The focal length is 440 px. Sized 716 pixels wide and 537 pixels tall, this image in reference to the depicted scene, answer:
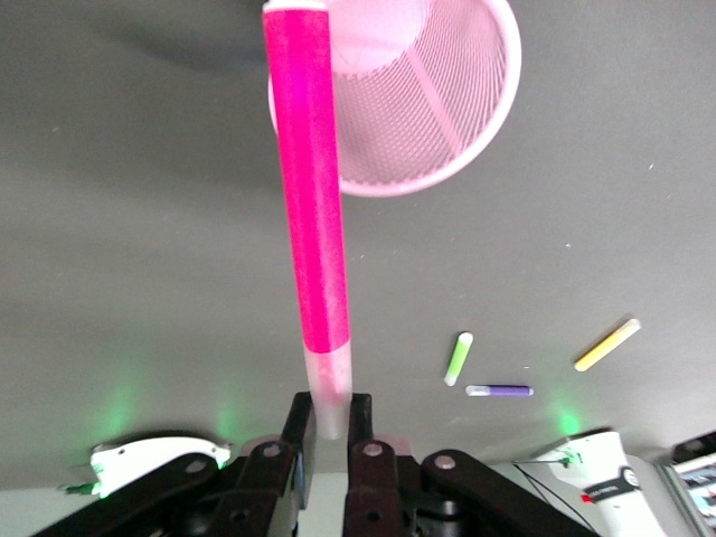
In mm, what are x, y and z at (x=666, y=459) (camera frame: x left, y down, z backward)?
(-1110, 677, -1565)

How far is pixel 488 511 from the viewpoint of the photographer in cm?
9.2

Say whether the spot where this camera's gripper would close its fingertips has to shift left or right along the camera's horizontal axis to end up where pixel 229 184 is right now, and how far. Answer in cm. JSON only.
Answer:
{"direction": "left", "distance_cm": 7.7}

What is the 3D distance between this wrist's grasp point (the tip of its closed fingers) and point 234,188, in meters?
0.19

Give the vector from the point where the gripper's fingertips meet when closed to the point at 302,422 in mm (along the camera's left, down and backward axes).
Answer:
(9, -14, 25)

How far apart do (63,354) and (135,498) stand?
38.5 cm

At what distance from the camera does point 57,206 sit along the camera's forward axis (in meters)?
0.28

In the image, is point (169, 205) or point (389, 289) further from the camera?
point (389, 289)

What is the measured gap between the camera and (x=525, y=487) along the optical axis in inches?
45.14

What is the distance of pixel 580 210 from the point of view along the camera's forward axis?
0.37 metres

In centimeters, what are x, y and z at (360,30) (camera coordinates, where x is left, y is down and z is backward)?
(0.0, -12.2, -21.7)

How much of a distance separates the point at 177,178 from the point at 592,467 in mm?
1163

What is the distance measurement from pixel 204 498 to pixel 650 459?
187.5cm

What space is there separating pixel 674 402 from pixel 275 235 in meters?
1.07

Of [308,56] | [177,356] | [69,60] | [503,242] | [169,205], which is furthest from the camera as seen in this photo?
[177,356]

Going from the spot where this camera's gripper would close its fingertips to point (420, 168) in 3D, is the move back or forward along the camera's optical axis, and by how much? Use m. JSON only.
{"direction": "forward", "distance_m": 0.022}

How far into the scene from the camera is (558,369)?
67.4 centimetres

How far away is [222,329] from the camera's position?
42.1cm

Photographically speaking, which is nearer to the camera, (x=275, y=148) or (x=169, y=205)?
(x=275, y=148)

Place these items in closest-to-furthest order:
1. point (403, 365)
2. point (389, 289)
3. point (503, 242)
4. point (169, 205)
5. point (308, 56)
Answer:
1. point (308, 56)
2. point (169, 205)
3. point (503, 242)
4. point (389, 289)
5. point (403, 365)

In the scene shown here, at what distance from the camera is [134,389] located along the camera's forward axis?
48.7cm

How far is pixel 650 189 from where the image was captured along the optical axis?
0.37 metres

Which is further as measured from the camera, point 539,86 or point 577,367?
point 577,367

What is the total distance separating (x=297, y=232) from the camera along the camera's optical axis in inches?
4.21

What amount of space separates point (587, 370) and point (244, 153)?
2.170ft

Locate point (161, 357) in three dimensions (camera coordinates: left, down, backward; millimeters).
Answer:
(205, 86, -443)

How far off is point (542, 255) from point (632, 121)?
0.479ft
